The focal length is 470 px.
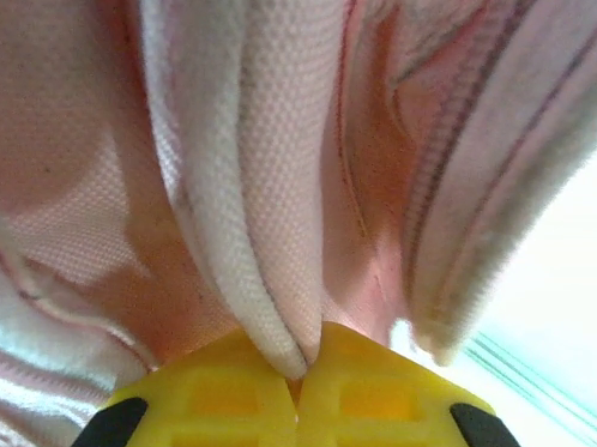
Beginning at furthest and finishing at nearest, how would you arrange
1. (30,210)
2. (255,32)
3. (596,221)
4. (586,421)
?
(586,421)
(596,221)
(30,210)
(255,32)

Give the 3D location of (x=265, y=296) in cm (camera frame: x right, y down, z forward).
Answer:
(-0.4, 1.0, 6.3)

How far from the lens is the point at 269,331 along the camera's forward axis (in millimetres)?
66

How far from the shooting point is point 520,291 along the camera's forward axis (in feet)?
2.126

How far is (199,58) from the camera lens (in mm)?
47

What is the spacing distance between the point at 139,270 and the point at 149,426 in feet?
0.096

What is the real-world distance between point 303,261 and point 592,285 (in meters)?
0.607

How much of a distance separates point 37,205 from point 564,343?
0.735 meters

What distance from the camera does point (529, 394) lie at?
0.755 meters

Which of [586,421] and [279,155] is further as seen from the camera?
[586,421]

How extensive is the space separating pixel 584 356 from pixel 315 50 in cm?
73.8

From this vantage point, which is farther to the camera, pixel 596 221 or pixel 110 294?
pixel 596 221

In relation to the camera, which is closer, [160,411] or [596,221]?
[160,411]

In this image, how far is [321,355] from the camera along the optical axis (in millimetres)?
77

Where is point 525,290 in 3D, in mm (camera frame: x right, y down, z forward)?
(307, 90, 639)

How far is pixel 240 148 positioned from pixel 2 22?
3.0cm

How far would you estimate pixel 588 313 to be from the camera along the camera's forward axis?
589 mm

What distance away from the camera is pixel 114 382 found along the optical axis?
0.278ft

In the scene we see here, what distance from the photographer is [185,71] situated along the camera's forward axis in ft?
0.156

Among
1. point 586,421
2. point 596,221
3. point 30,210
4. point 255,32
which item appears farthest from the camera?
point 586,421

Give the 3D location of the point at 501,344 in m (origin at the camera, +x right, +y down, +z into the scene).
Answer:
(0.326, 0.194, 0.761)

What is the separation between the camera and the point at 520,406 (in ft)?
2.499

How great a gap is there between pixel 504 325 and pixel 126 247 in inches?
29.32
